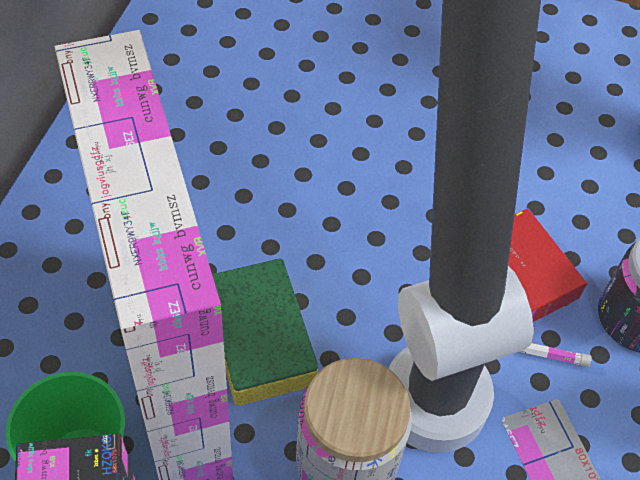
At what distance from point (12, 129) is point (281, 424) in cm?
39.7

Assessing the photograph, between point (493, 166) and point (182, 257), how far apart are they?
0.186 metres

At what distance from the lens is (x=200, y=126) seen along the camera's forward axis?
0.993m

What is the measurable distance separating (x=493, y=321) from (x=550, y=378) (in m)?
0.201

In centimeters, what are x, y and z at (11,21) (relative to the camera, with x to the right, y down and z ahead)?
(-27.6, -19.6, 91.5)

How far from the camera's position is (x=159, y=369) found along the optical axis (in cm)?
59.3

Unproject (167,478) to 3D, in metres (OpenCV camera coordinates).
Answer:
(-0.111, 0.173, 0.743)

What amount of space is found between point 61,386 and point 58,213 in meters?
0.214

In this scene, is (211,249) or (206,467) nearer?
(206,467)

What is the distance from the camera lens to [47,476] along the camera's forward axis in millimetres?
585

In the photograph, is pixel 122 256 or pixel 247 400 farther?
pixel 247 400

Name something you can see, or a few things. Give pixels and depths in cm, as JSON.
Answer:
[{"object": "pencil", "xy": [559, 354], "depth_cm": 86.8}, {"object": "jar", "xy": [353, 423], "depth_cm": 71.3}]

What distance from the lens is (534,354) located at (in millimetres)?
871

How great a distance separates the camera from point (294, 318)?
844 mm

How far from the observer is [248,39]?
3.466 ft

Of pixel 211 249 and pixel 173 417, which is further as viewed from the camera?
pixel 211 249

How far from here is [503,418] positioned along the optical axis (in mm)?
844

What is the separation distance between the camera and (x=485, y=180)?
0.598 metres
